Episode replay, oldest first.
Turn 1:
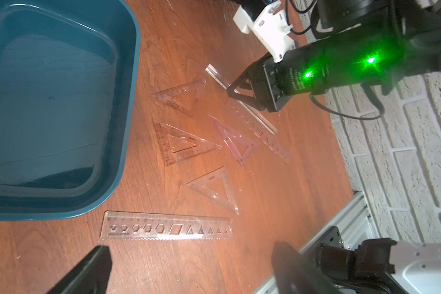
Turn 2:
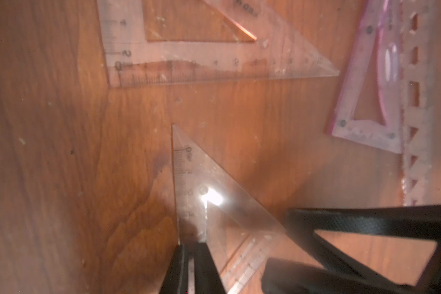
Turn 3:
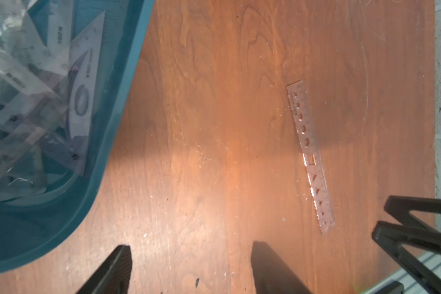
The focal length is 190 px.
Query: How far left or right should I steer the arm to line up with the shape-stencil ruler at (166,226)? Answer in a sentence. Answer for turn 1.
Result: It's 3.9 centimetres to the left.
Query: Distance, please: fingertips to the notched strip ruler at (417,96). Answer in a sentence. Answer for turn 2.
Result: Distance is 16.9 centimetres.
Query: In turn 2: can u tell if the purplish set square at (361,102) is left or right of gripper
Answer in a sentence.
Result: Pretty sure it's right.
